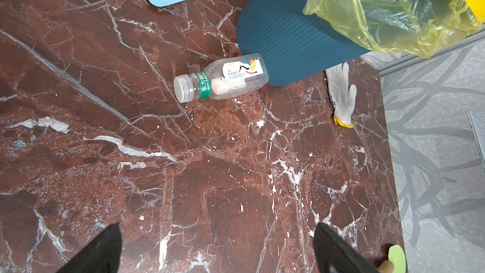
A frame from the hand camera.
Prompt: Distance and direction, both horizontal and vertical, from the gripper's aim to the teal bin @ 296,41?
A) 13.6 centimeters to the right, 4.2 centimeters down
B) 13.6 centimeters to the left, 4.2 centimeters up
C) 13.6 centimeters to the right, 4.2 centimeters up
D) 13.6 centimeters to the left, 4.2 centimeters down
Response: C

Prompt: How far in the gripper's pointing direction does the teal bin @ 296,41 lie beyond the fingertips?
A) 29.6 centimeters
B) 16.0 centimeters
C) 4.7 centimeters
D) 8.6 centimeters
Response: A

